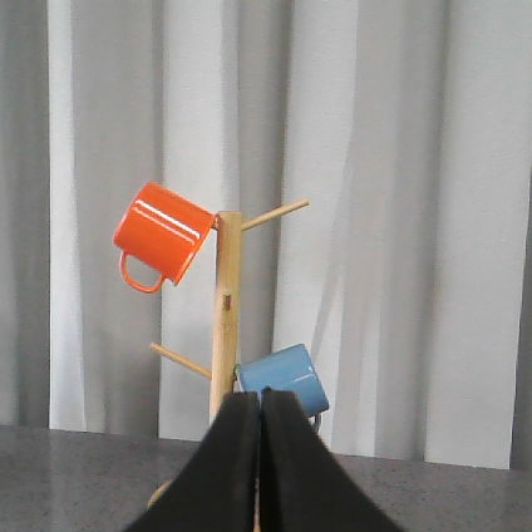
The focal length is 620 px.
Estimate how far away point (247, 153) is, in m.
0.665
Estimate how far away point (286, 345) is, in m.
0.708
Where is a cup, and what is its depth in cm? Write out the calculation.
Position in the image: (164, 228)
Endpoints: (120, 221), (190, 260)
Apparent size = sqrt((190 - 120)**2 + (260 - 221)**2) = 80 px
True size ~ 6.6 cm
Distance from the camera = focal length * true size / apparent size = 620 * 6.6 / 80 = 51.1 cm
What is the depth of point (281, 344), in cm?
70.9
